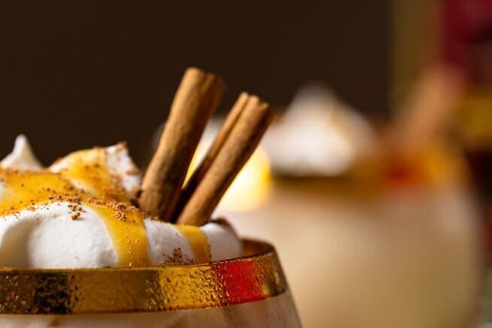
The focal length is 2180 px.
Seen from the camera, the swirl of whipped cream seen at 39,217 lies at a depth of 40 cm.
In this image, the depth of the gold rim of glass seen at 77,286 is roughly 40 cm.
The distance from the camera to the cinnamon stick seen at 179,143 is 45 cm.
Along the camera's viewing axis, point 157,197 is 44 cm out.
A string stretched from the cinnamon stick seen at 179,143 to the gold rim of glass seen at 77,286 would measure 6 cm.
